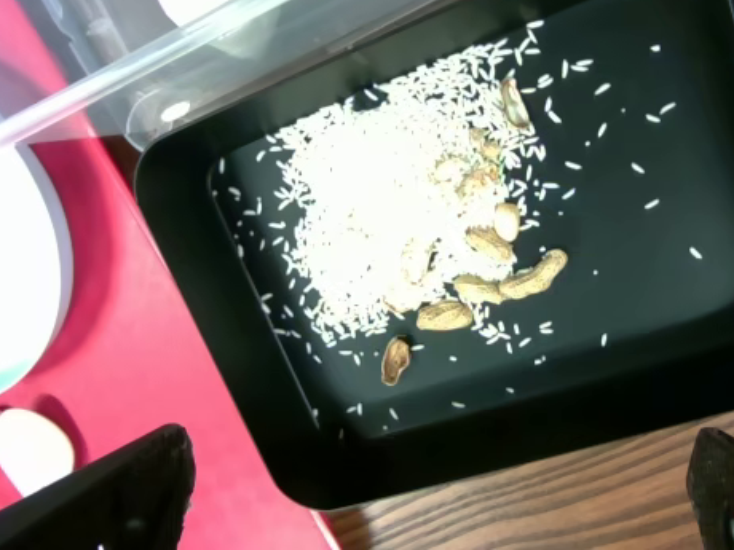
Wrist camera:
forward gap from fingertips along the gripper's axis to the black tray located at <712, 351> - 5.1 inches
required lateral move for the black tray located at <712, 351> - right
